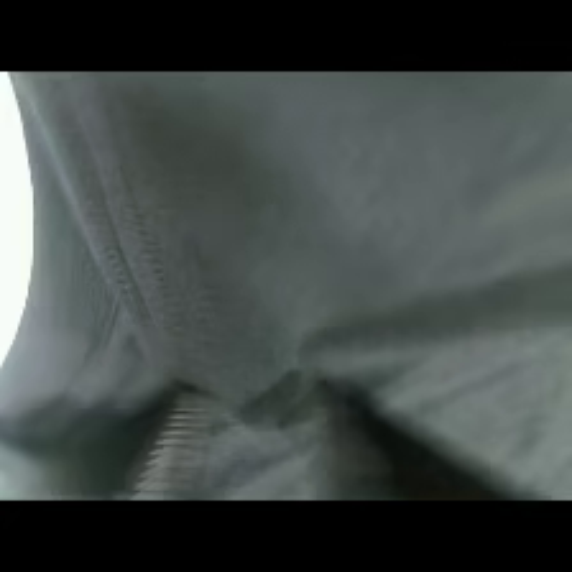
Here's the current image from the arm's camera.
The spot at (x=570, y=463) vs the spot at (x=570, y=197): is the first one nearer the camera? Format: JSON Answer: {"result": false}
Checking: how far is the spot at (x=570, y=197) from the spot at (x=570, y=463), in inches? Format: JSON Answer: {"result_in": 7.3}
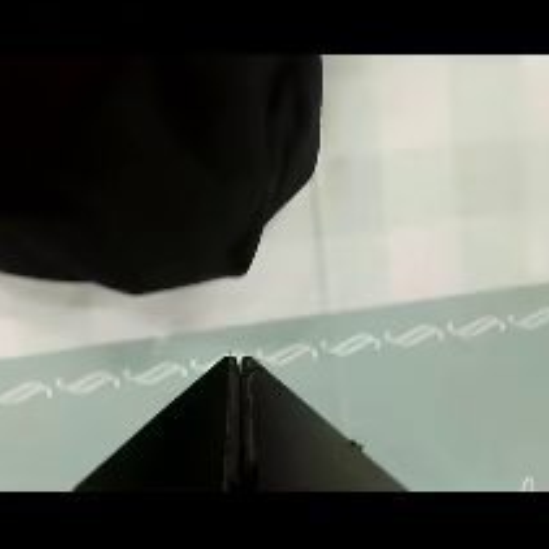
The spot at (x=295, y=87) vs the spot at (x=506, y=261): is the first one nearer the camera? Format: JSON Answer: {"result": true}
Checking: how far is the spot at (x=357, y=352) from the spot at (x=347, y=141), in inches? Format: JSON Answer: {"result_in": 4.4}
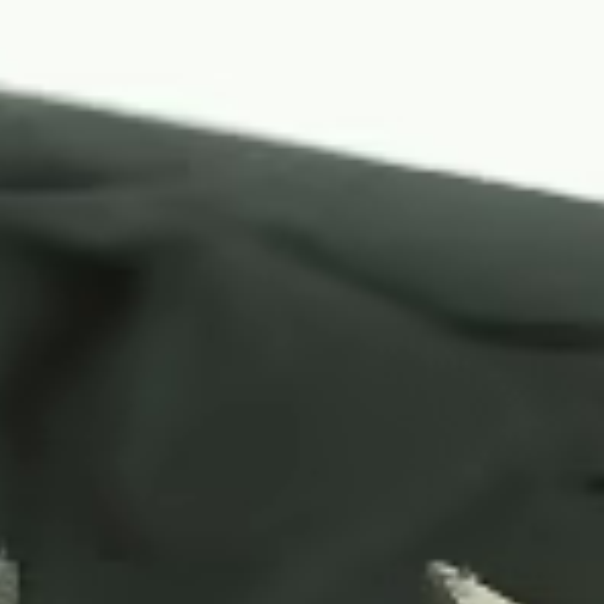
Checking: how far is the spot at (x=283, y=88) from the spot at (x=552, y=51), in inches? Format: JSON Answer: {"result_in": 3.8}
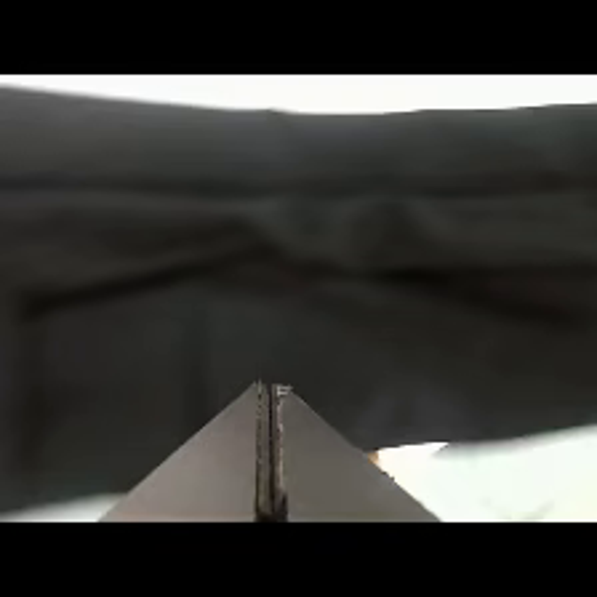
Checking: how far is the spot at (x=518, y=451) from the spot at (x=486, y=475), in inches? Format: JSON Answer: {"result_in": 1.3}
